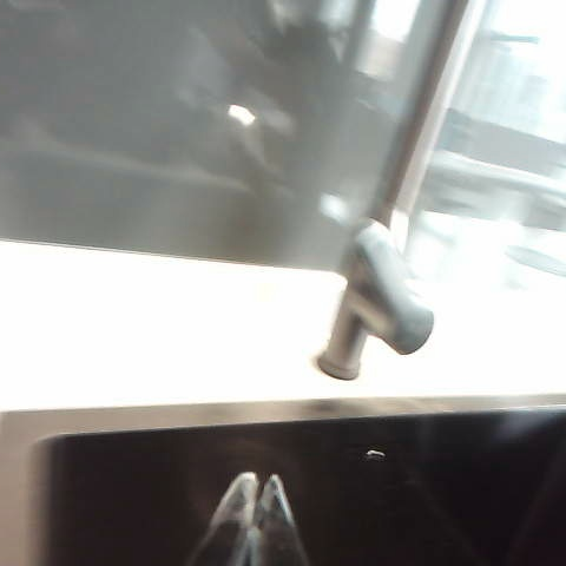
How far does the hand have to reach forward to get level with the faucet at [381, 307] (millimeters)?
241 mm
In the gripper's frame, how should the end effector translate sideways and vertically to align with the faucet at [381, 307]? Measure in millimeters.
Right by 54 mm / down by 107 mm
